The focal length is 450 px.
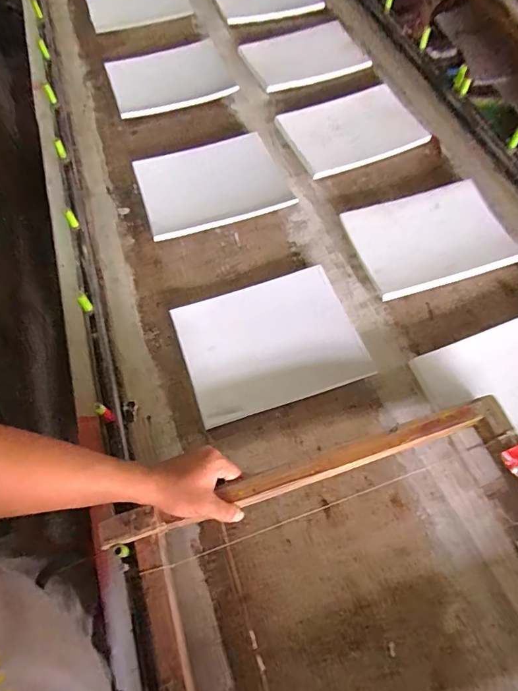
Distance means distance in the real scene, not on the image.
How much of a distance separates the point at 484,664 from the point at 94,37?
1.387 m

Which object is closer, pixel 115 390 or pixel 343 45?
pixel 115 390

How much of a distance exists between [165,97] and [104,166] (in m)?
0.211

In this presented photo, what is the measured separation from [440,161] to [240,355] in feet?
1.850

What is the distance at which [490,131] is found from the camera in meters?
0.876

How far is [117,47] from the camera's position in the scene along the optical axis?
1.055 m

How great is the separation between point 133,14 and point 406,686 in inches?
55.93

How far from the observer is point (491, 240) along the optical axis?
0.771 metres

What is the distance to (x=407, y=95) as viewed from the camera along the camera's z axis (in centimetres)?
99.9

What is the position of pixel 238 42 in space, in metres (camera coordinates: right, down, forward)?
(-0.047, -0.703, 1.034)

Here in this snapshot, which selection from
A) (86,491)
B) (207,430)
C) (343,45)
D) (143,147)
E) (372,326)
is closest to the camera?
(86,491)

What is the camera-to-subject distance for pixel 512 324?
681 mm

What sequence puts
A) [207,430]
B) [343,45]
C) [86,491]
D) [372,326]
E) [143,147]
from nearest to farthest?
[86,491] → [207,430] → [372,326] → [143,147] → [343,45]

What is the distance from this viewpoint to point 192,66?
1009 millimetres

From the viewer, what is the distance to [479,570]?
0.555 metres

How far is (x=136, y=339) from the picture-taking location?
725mm

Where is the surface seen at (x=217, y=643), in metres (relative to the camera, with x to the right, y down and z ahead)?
(-0.050, 0.357, 0.534)

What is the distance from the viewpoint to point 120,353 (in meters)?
0.716

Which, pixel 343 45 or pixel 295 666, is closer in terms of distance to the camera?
pixel 295 666

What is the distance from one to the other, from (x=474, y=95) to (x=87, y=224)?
1396 mm

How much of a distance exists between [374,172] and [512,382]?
47.1 centimetres

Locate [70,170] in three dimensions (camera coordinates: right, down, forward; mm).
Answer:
(-364, -338, 864)

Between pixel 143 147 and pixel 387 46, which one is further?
pixel 387 46
